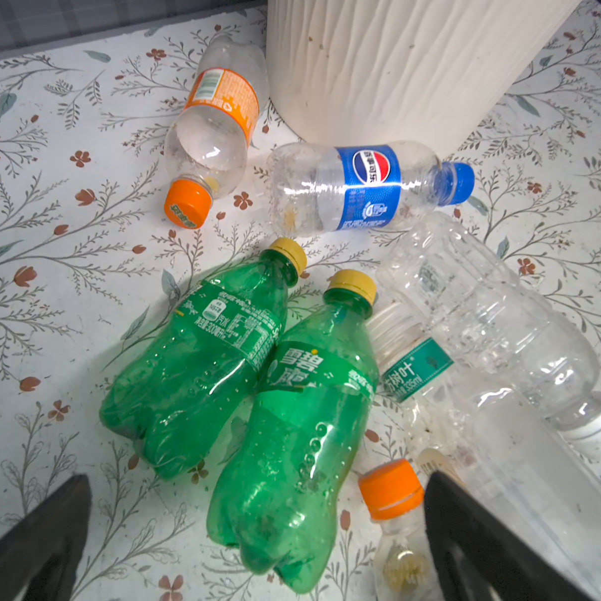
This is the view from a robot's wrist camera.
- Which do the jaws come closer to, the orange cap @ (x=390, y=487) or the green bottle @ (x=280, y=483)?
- The green bottle.
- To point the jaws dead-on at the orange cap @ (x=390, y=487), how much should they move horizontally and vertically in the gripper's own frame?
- 6.9 cm right, then 6.6 cm down.
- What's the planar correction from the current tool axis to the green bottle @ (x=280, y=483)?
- 1.2 cm right, then 5.2 cm down.
